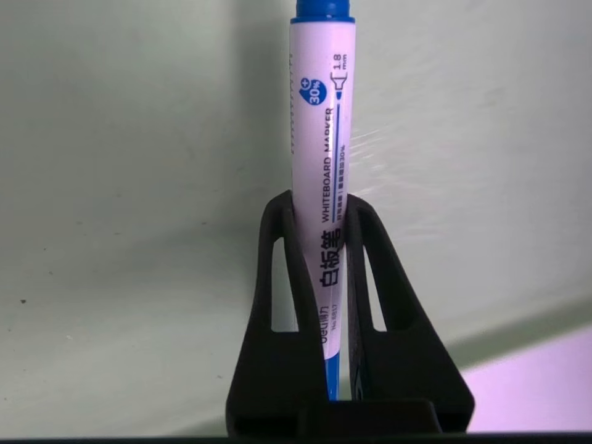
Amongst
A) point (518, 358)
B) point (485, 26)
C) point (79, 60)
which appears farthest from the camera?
point (518, 358)

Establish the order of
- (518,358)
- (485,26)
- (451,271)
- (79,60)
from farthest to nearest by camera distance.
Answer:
(518,358) → (451,271) → (485,26) → (79,60)

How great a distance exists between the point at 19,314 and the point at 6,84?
0.258ft

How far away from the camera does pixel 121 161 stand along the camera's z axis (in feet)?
0.419

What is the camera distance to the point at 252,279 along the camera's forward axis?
15.4 cm

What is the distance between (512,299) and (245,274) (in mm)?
127

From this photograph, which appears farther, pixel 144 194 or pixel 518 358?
pixel 518 358

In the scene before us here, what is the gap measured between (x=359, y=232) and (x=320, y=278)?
0.85 inches

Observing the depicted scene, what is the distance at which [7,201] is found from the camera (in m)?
0.124

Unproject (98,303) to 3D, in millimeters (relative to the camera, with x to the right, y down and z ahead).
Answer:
(-72, 30, 143)

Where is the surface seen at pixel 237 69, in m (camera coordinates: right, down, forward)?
(-0.019, -0.049, 0.126)

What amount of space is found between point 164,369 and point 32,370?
0.158 ft

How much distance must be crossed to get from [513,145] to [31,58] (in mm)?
170

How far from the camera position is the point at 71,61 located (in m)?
0.115

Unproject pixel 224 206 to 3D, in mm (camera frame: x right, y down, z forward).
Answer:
(-25, -5, 141)

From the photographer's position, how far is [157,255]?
14.2cm

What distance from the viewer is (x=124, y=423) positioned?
16.4 cm

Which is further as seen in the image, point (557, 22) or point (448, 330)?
point (448, 330)

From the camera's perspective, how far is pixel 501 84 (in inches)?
5.82

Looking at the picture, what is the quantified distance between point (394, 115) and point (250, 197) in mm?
59

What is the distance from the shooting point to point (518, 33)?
0.467ft

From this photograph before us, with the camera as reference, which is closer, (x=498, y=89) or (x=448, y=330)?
(x=498, y=89)

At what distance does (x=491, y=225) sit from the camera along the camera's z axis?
170mm
